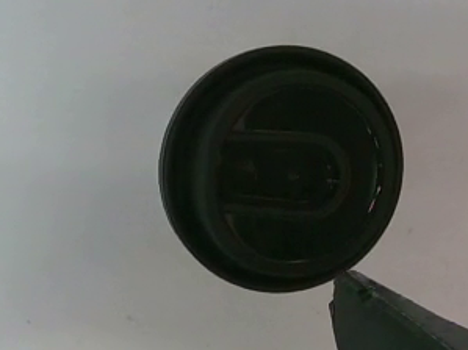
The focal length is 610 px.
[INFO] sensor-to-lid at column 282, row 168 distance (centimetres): 21.3
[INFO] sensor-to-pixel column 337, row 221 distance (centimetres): 21.9
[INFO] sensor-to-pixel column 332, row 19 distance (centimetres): 31.7
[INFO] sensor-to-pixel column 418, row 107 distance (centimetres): 33.3
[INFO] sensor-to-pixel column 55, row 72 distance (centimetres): 28.8
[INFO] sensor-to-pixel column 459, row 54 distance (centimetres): 33.5
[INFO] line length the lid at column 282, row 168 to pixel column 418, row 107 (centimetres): 14.8
